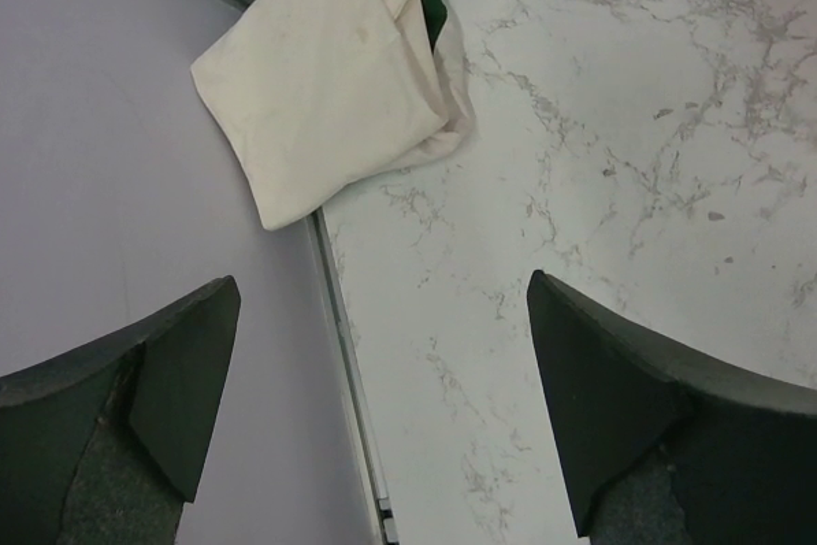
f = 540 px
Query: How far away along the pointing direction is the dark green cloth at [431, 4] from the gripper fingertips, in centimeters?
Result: Roughly 41.6 cm.
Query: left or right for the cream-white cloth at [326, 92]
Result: Left.
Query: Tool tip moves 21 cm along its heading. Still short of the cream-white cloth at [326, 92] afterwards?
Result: Yes.
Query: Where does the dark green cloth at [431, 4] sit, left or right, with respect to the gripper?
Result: Right.
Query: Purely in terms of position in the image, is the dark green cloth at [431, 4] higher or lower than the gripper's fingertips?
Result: Higher.
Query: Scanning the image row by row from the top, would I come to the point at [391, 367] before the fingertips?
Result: No.
